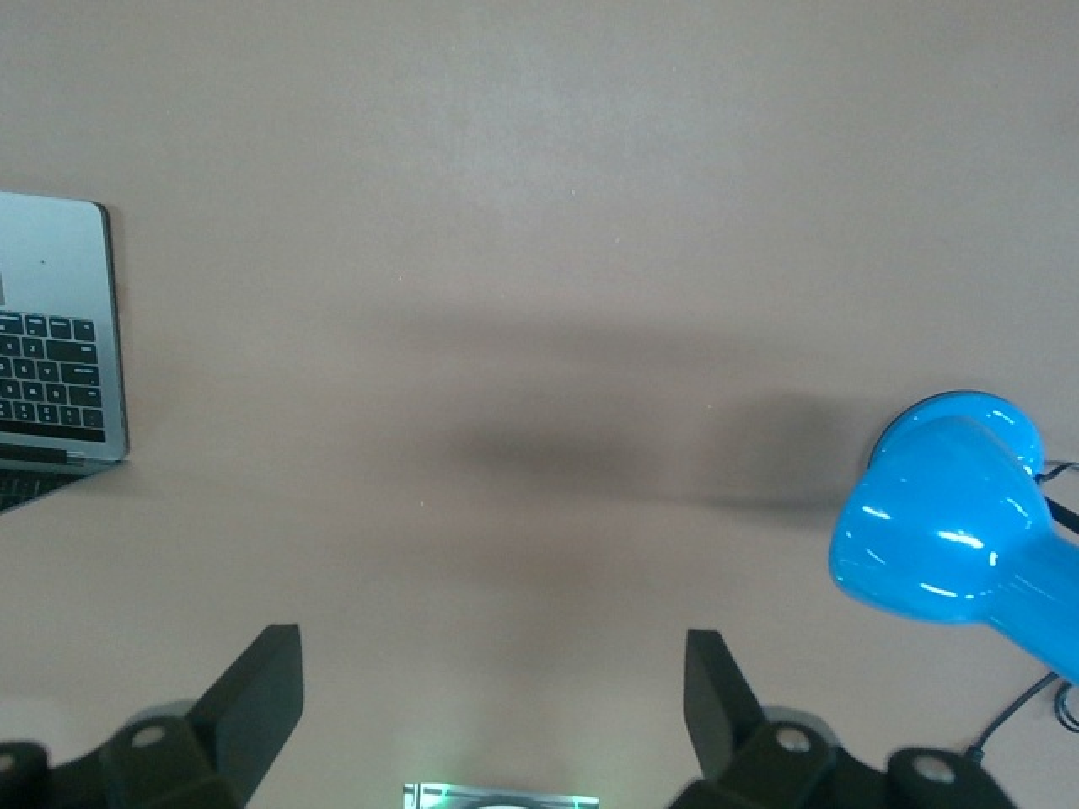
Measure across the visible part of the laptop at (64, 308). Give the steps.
Physical size ≈ 22.4 cm
Opposite edges: (64, 199), (64, 484)
Apparent size = 484 − 199 = 285 px
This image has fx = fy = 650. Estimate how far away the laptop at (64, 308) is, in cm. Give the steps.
Depth = focal length × physical size ÷ apparent size = 650 × 22.4 ÷ 285 = 51.1 cm
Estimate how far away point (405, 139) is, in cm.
48.3
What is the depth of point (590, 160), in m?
0.485
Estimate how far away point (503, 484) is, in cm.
56.0
